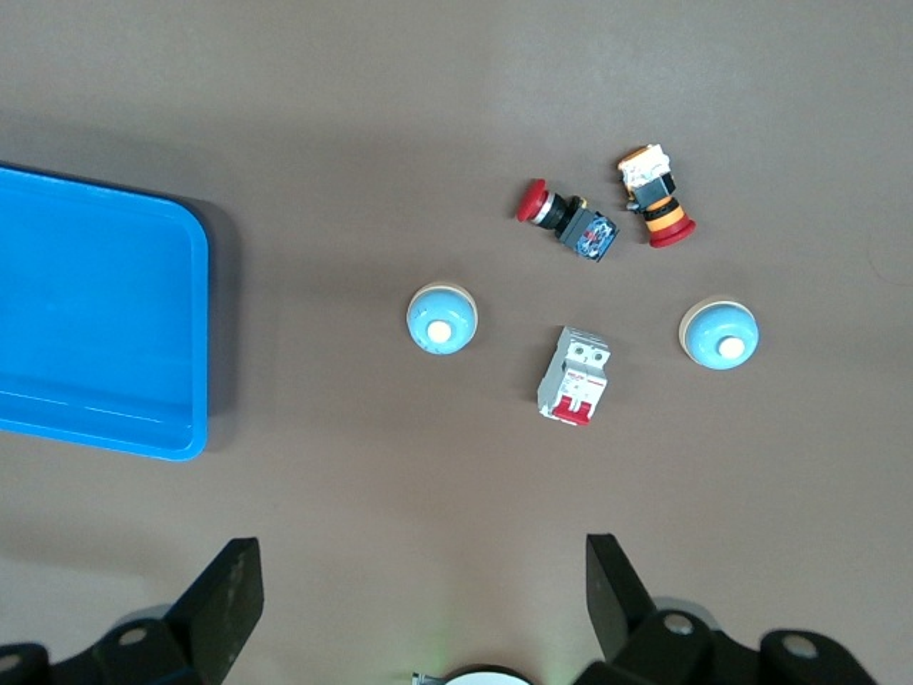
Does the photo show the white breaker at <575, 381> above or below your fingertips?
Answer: In the photo, the white breaker at <575, 381> is above the fingertips.
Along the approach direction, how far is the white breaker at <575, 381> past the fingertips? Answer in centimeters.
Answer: 29.9 centimeters in the pointing direction.
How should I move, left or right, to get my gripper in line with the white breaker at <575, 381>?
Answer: Going by the photo, right.
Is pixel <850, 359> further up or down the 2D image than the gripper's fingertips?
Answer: In the 2D image, pixel <850, 359> appears further up.
